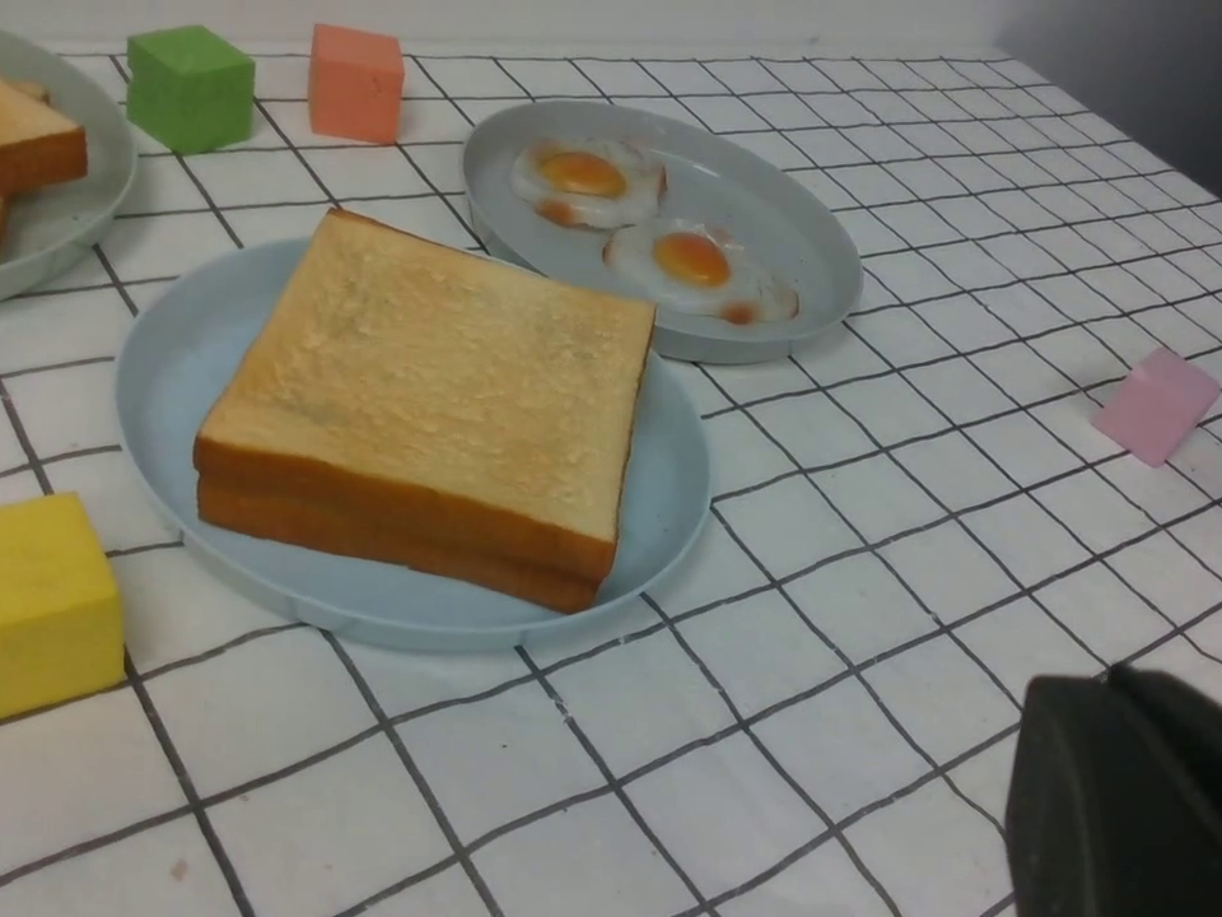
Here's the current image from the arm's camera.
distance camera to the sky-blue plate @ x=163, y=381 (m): 0.371
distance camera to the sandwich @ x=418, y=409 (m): 0.349
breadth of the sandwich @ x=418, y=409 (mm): 120
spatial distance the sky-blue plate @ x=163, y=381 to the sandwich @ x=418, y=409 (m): 0.090
